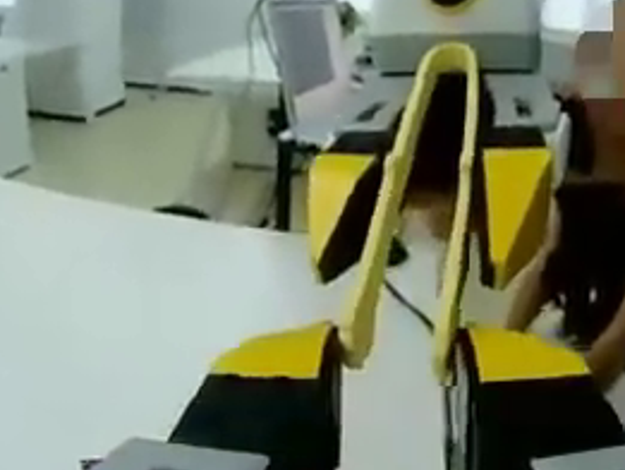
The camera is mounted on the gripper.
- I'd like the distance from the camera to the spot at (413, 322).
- 66.8 centimetres.
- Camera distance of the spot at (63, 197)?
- 95.9 centimetres.
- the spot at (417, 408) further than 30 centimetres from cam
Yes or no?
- Yes.
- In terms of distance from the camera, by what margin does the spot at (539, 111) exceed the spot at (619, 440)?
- 10.4 centimetres.
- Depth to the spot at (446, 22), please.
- 19.5 centimetres.
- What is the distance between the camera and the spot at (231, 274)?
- 76.6 centimetres.
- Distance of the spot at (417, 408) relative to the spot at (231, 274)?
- 35.7 centimetres.
